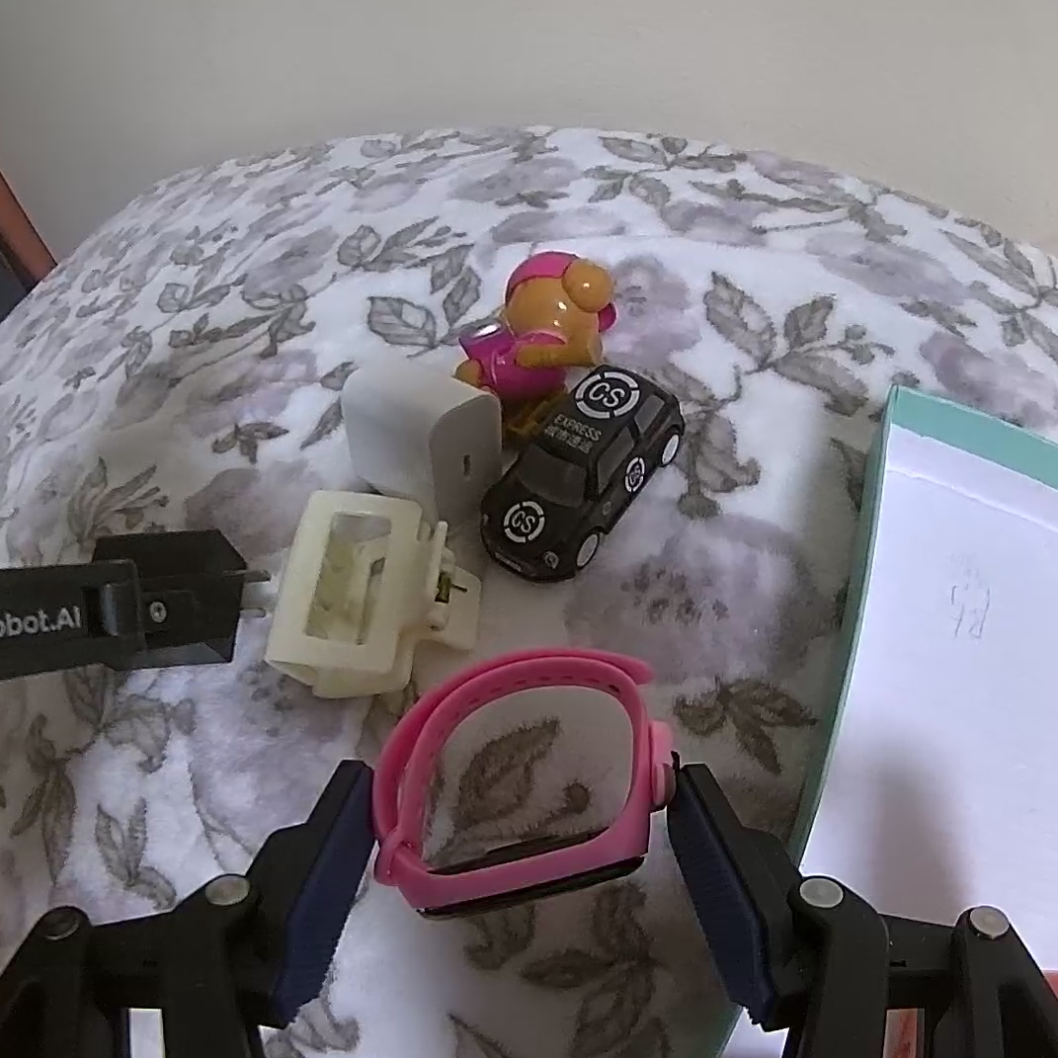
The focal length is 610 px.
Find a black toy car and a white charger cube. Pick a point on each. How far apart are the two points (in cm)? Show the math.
Black toy car: pixel (612, 431), depth ≈ 15.5 cm
White charger cube: pixel (420, 431), depth ≈ 15.0 cm
Difference in the image plane ≈ 5.0 cm
Depth difference = 15.5 − 15.0 = 0.5 cm
Straight-line distance = √(difference in the image plane² + depth difference²) = √(5.0² + 0.5²) = 5.0 cm
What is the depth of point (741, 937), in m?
0.074
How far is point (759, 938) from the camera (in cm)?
6.9
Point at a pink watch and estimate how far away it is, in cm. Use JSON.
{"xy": [535, 867], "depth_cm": 10.4}
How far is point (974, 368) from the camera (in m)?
0.172
